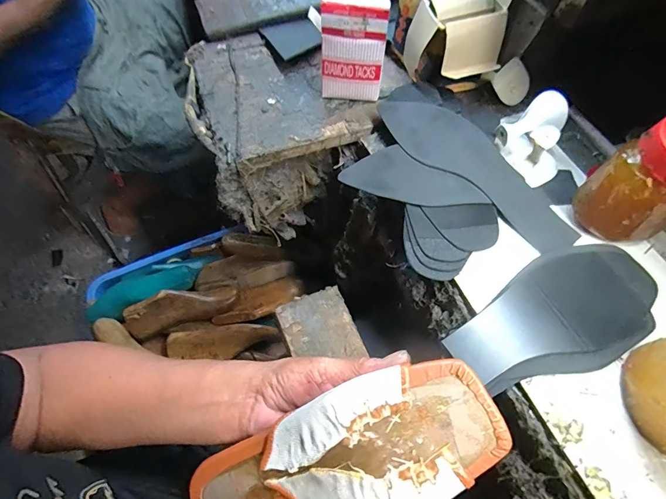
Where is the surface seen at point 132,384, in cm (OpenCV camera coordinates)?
(-17.3, 11.7, 31.6)

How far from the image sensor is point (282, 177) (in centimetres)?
48.5

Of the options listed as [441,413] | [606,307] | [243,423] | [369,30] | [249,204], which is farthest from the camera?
[249,204]

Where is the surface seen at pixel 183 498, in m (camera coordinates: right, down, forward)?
(-0.127, 0.210, 0.309)

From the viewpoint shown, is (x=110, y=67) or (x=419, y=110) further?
(x=110, y=67)

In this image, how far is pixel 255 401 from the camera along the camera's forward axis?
29.1cm

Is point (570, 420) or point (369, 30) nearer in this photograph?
point (570, 420)

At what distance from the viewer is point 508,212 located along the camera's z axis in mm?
383

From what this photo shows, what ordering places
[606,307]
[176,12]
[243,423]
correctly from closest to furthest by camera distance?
[243,423] < [606,307] < [176,12]

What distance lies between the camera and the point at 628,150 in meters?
0.32

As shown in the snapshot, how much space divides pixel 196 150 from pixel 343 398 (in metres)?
0.74

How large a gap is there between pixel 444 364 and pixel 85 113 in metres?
0.87

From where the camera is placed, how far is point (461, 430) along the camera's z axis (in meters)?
0.24

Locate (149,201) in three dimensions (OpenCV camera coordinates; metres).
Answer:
(-0.506, -0.133, 1.008)

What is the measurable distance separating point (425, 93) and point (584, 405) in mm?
361

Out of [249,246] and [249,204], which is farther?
[249,246]

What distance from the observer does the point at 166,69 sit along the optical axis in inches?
37.02

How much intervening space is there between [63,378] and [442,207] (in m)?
0.39

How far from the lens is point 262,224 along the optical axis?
50.5 centimetres

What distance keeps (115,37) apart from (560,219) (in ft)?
3.30

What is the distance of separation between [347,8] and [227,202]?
0.827 feet

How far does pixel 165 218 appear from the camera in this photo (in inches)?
42.63

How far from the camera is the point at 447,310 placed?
373 millimetres
